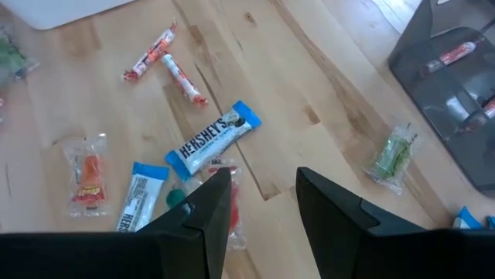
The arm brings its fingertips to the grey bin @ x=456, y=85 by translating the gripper 0.165 m to the right, 0.023 m up and 0.115 m forward.
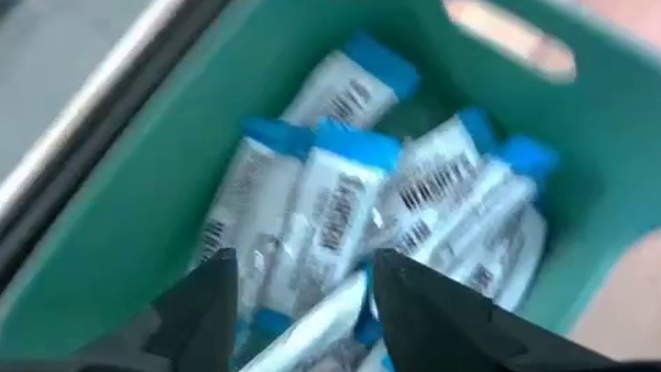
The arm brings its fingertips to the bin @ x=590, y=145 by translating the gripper 0.102 m to the right, 0.018 m up and 0.052 m forward.
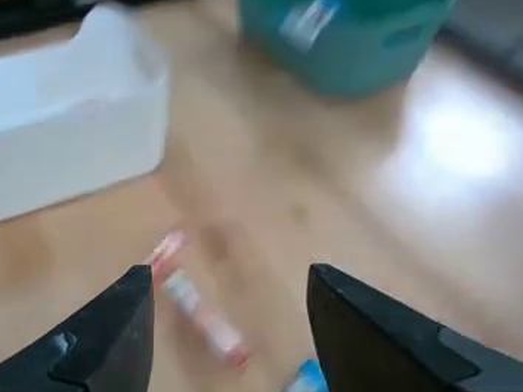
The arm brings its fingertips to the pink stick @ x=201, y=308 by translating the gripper 0.009 m to the left, 0.103 m down and 0.155 m forward.
